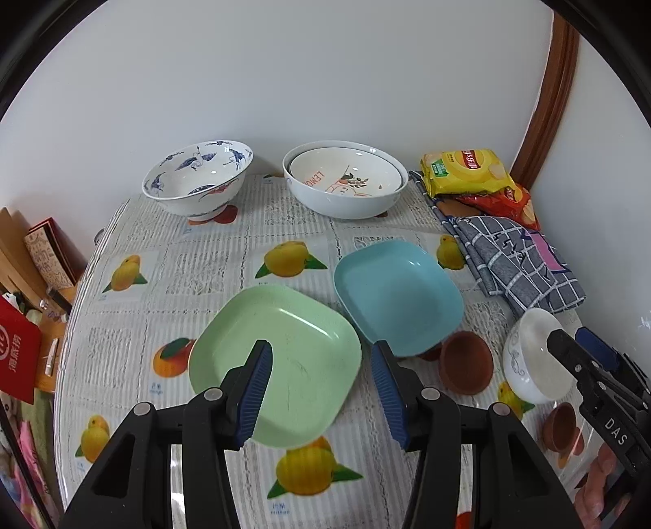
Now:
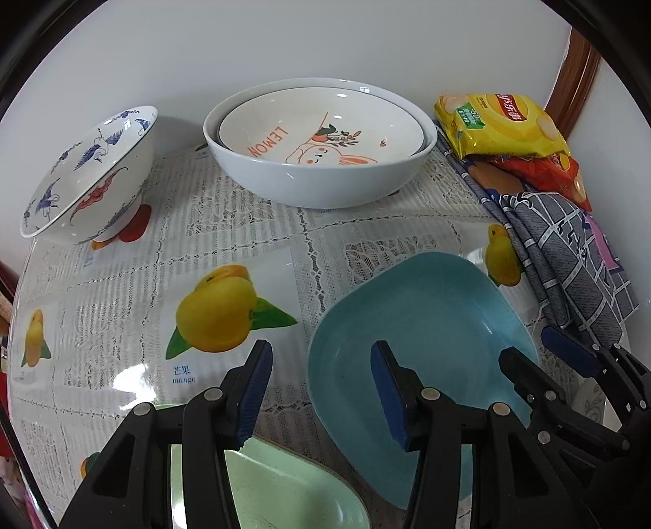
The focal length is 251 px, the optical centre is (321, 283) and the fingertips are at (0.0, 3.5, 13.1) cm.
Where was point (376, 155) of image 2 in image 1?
[376, 193]
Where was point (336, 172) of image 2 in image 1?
[352, 199]
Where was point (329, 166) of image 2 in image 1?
[348, 196]
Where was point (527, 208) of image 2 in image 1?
[466, 223]
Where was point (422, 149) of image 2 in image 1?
[399, 190]
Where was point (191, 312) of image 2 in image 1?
[273, 257]
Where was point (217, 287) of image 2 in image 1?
[287, 248]
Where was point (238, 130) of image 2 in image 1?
[300, 169]
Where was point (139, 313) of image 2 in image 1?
[235, 259]
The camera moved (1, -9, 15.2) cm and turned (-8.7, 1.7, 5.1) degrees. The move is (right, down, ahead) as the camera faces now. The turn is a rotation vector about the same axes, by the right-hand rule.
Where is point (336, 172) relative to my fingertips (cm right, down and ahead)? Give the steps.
In image 1: (352, 199)
Lens distortion: small
Corrected for the turn = (352, 199) rotated by (8.7, -1.7, -5.1) degrees = (336, 152)
Shift in y = 152 - 172 = -20 px
Pixels from centre = 152 - 283 = -131 px
Depth = (focal length × move down - pixels from centre × move ahead) / shift = (251 × (-9) - (-131) × 15.2) / (-20) = (-2259 - (-1991.2)) / (-20) = -267.8 / (-20) = 13.4 cm
Right of the camera ≈ 0.9 cm
Down from the camera ≈ -6.4 cm
From the fingertips = (right, down, depth) - fingertips = (0.9, -6.4, 13.4) - (0.0, 3.5, 13.1) = (0.9, -9.9, 0.3) cm
Is that point where the fingertips would close? no
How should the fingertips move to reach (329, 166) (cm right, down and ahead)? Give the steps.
In image 1: (348, 196)
Lens distortion: small
Corrected for the turn = (348, 196) rotated by (8.7, -1.7, -5.1) degrees = (332, 149)
Shift in y = 149 - 166 = -17 px
Pixels from centre = 149 - 283 = -134 px
Depth = (focal length × move down - pixels from centre × move ahead) / shift = (251 × (-9) - (-134) × 15.2) / (-17) = (-2259 - (-2036.8)) / (-17) = -222.2 / (-17) = 13.1 cm
Right of the camera ≈ 0.4 cm
Down from the camera ≈ -6.6 cm
From the fingertips = (right, down, depth) - fingertips = (0.4, -6.6, 13.1) - (0.0, 3.5, 13.1) = (0.4, -10.1, 0.0) cm
Is that point where the fingertips would close? no
